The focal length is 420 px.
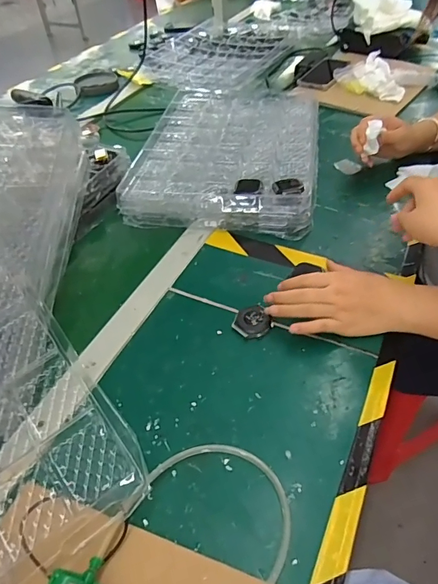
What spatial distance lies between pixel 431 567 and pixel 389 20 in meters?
1.35

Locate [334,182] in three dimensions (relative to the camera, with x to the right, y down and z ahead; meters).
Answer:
(0.205, -0.194, 0.744)

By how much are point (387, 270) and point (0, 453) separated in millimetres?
512

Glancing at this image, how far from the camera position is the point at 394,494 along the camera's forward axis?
3.491 feet

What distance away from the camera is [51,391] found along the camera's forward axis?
399mm

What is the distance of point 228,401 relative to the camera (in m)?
0.46

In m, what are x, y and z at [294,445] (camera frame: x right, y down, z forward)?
(0.075, 0.154, 0.420)

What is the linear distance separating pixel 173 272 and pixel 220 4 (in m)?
1.17

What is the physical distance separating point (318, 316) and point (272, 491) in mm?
197

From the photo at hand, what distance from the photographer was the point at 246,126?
832 mm

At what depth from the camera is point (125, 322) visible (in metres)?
0.54

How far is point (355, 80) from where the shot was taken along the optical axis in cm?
98.8

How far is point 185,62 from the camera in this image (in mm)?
1149

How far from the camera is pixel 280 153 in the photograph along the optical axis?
2.400 feet

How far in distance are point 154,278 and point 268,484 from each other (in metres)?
0.32

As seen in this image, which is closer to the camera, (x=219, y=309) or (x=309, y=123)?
(x=219, y=309)

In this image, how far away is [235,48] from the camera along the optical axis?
1.21 meters

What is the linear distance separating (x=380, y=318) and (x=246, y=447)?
0.697 feet

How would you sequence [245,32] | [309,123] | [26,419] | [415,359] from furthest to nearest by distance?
[245,32] > [309,123] > [415,359] > [26,419]

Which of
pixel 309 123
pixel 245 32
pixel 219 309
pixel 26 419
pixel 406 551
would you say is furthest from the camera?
pixel 245 32

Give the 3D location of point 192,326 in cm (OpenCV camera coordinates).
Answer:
(-3.4, 4.3, 53.1)

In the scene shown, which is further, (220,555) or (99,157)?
(99,157)

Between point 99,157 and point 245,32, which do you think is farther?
point 245,32
